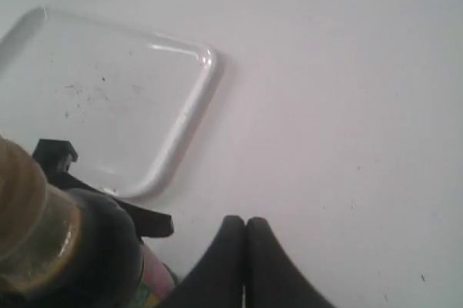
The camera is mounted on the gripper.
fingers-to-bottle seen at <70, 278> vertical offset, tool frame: 2.6 cm down
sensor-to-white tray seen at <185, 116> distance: 38.6 cm
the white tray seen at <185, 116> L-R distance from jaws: 5.7 cm to the left
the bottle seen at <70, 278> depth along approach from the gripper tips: 1.8 cm
